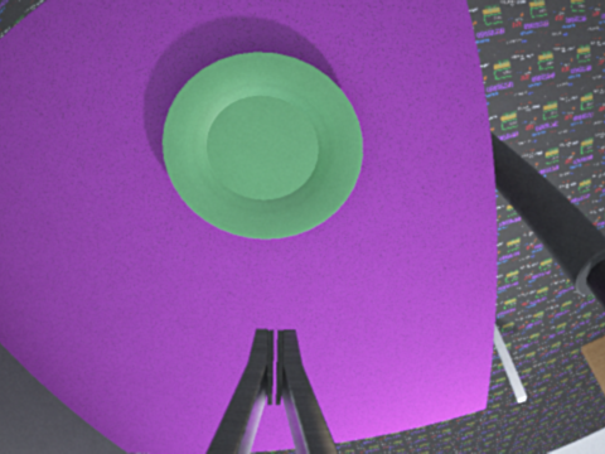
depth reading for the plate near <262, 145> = 35.2 centimeters
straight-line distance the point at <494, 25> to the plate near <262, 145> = 112.1 centimeters
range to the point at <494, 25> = 101.4 centimeters
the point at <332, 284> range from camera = 45.3 centimeters
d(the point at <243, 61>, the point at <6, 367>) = 74.8 centimeters
